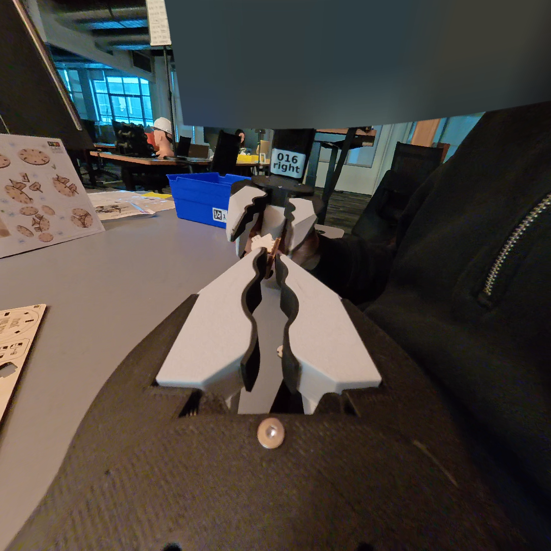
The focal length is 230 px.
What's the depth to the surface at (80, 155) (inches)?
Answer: About 130.6 in from the camera.
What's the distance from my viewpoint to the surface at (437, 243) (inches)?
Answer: The camera is 8.0 in from the surface at (437, 243).
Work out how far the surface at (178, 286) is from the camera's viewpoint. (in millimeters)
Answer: It's about 320 mm away.
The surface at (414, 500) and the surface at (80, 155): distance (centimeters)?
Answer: The distance is about 466.8 cm.
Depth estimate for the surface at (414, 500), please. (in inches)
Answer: Approximately 1.6 in.
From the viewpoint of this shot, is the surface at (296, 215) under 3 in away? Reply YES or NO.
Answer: NO.
